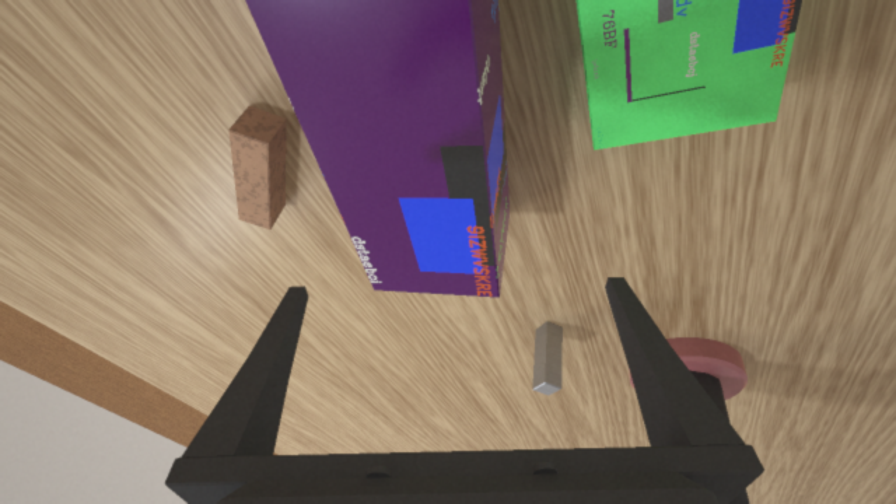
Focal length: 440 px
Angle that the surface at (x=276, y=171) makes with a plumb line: 0 degrees
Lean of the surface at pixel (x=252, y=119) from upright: 0 degrees
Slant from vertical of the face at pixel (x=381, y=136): 90 degrees
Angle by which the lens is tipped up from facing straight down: 50 degrees
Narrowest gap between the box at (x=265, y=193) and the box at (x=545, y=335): 229 millimetres
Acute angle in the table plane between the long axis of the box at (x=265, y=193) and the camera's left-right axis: 73 degrees
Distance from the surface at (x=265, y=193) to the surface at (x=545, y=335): 241 millimetres
